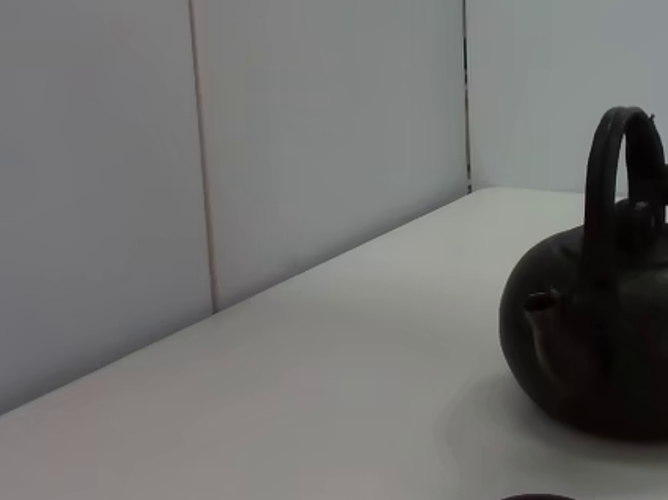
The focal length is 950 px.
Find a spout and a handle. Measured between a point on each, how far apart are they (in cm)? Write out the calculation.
Spout: pixel (565, 357), depth ~ 42.8 cm
Handle: pixel (621, 125), depth ~ 46.5 cm
Difference in the image plane ~ 11.0 cm
Depth difference = 46.5 - 42.8 = 3.7 cm
Total distance = sqrt(difference in the image plane**2 + depth difference**2) = sqrt(11.0**2 + 3.7**2) = 11.6 cm
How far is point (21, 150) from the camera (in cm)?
53.7
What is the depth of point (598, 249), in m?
0.449
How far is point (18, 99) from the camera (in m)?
0.533
